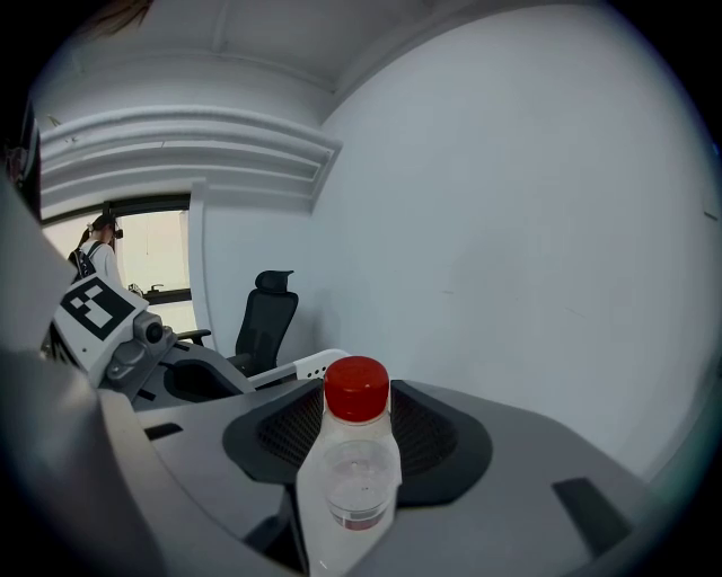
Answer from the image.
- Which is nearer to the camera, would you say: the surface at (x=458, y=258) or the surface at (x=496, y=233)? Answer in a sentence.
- The surface at (x=496, y=233) is the nearer one.
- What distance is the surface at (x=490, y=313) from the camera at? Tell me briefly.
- 51.8cm, roughly.
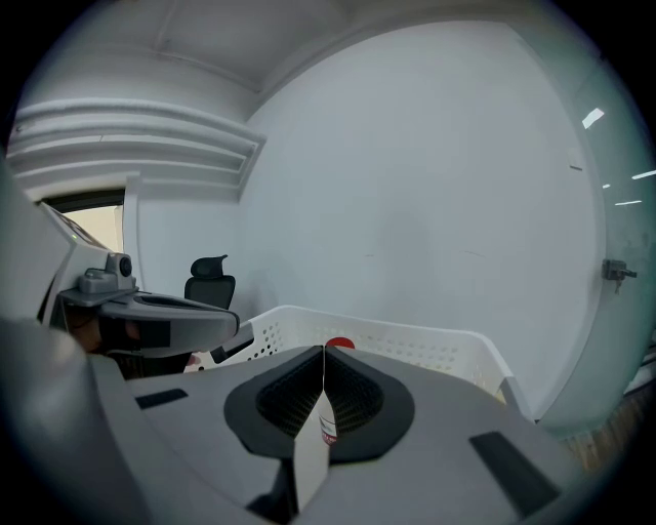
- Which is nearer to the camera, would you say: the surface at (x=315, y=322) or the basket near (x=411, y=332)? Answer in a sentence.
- The basket near (x=411, y=332) is the nearer one.
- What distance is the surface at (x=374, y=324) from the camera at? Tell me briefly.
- 21.9cm, roughly.
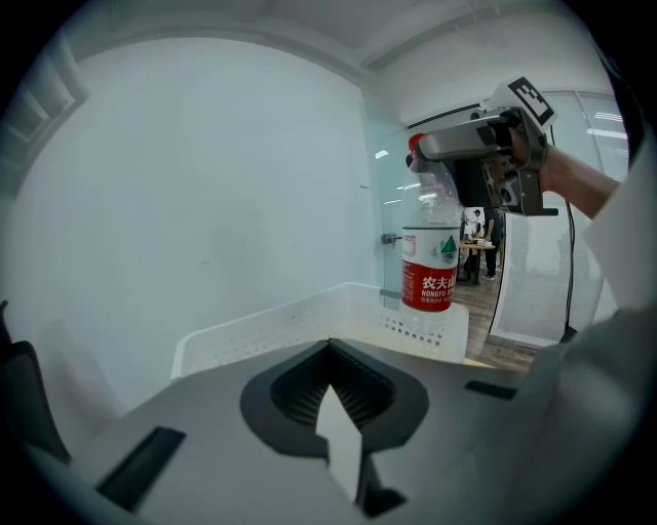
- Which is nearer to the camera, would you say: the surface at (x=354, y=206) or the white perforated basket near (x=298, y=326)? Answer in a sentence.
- The white perforated basket near (x=298, y=326) is the nearer one.
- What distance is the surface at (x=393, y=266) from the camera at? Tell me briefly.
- 121.4cm, roughly.
